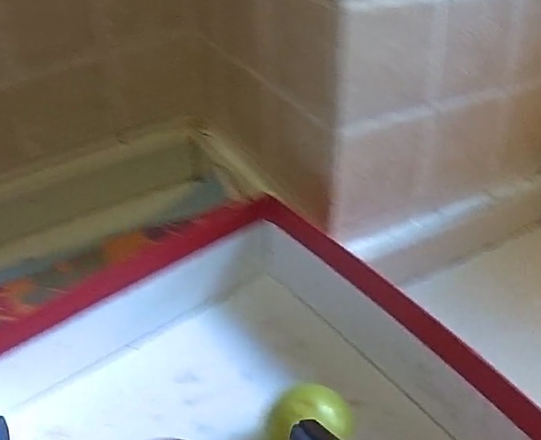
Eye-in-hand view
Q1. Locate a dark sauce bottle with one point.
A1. Not in view

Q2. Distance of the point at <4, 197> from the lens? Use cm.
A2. 43.8

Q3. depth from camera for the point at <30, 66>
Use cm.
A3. 40.7

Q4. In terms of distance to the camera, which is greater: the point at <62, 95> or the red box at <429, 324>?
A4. point at <62, 95>

